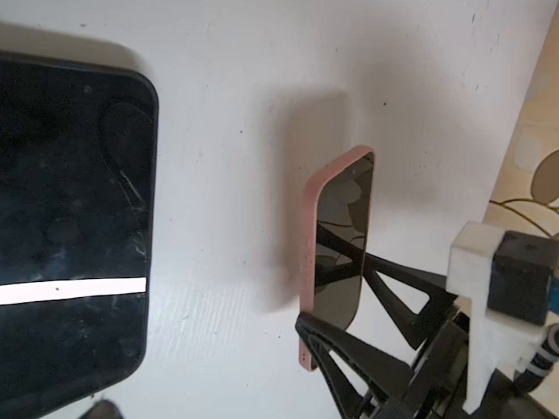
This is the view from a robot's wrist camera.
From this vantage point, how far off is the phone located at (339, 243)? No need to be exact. 26 cm.
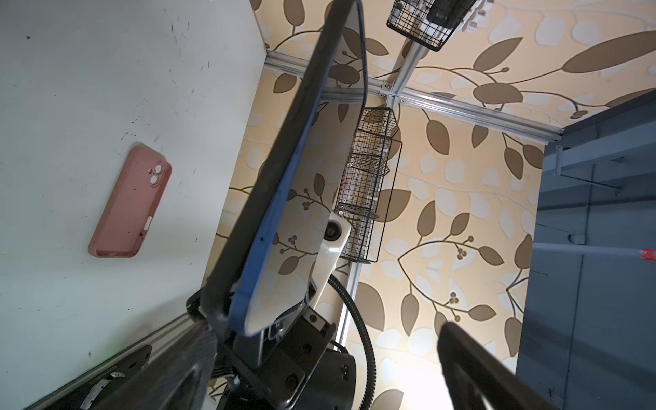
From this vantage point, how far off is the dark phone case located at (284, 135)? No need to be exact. 8 cm.
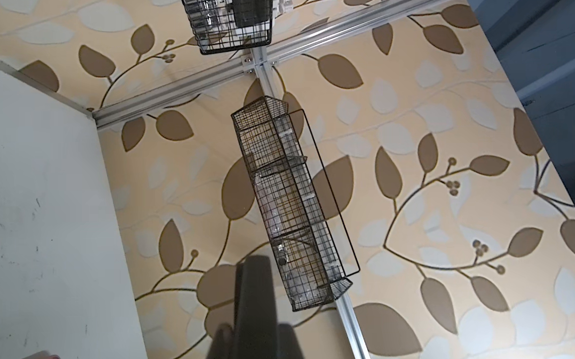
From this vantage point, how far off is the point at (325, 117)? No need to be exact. 78 cm.
